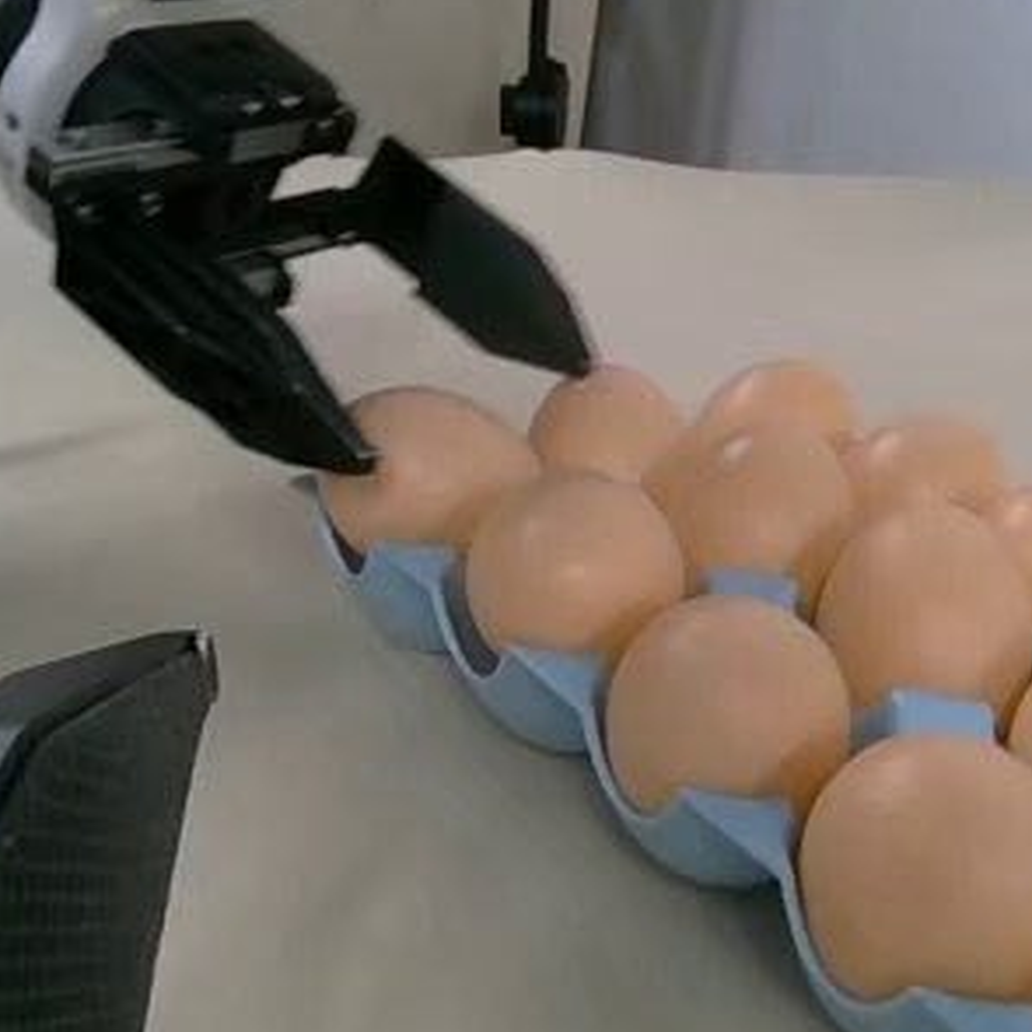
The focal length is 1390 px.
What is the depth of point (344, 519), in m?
0.283
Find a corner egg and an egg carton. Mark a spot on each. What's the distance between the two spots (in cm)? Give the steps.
Corner egg: pixel (939, 876), depth ≈ 18.7 cm
Egg carton: pixel (729, 841), depth ≈ 21.2 cm
Difference across the image ≈ 2.6 cm
Depth difference = 21.2 - 18.7 = 2.5 cm
Straight-line distance = √(difference across the image² + depth difference²) = √(2.6² + 2.5²) = 3.6 cm
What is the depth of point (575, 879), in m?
0.242
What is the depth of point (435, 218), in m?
0.318
